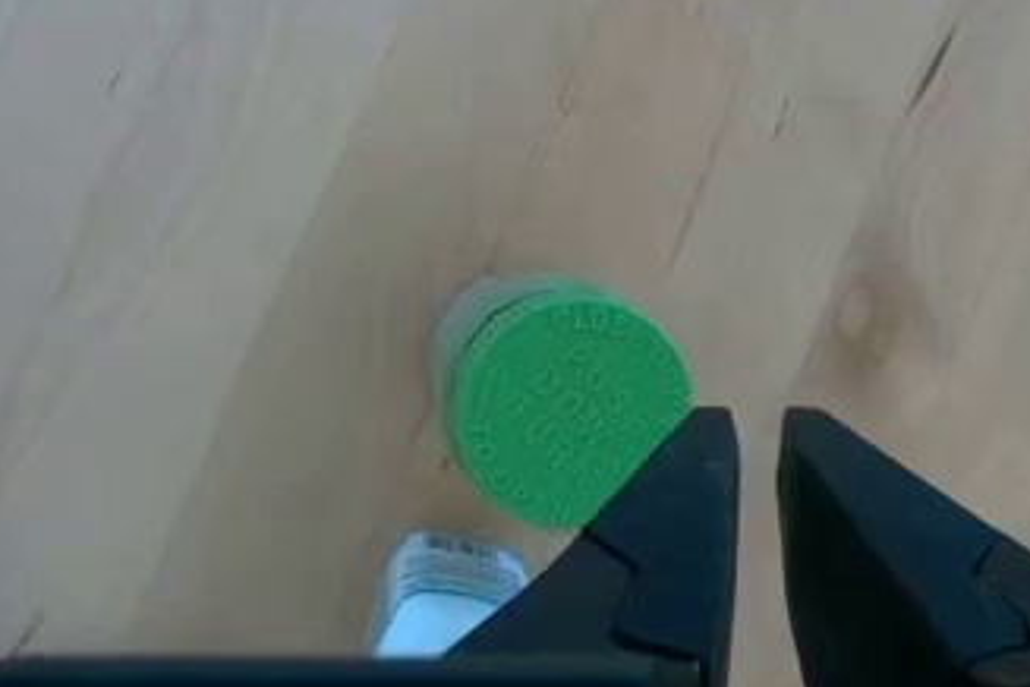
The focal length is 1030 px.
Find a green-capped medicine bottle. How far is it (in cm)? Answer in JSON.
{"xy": [571, 404], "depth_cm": 18.8}
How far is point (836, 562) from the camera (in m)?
0.08
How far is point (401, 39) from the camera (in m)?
0.27
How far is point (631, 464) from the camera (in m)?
0.19
